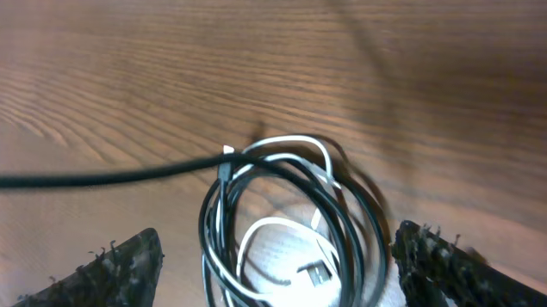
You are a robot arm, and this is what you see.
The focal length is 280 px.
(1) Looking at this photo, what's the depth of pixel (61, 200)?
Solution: 13 inches.
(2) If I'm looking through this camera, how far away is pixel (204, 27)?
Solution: 10 inches.
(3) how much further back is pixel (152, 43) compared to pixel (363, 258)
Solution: 4 inches.
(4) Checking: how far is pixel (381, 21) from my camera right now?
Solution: 7 inches.
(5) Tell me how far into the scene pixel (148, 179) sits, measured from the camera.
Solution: 11 inches.
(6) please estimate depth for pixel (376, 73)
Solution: 7 inches.
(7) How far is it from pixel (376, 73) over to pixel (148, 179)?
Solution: 9 inches.
